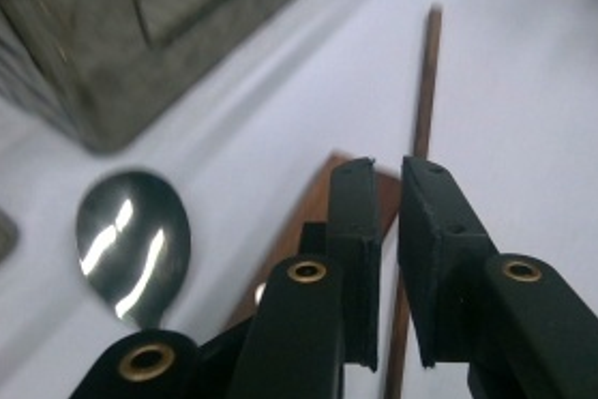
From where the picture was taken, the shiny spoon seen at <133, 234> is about 0.151 metres away.
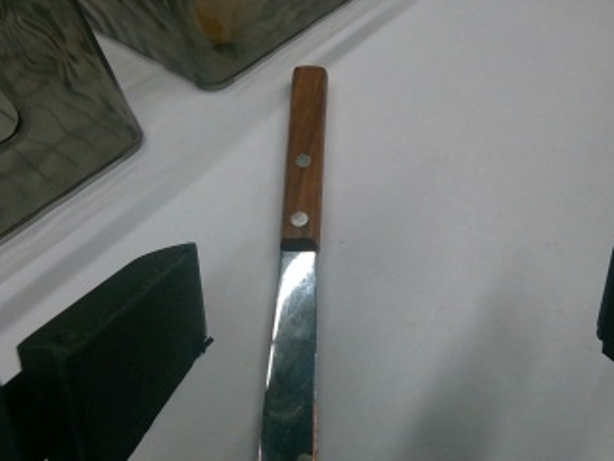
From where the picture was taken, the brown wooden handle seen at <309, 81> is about 0.187 metres away.
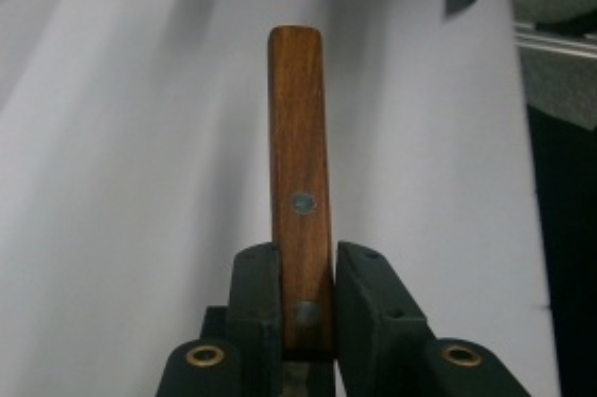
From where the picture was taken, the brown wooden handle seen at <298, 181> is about 0.098 metres away.
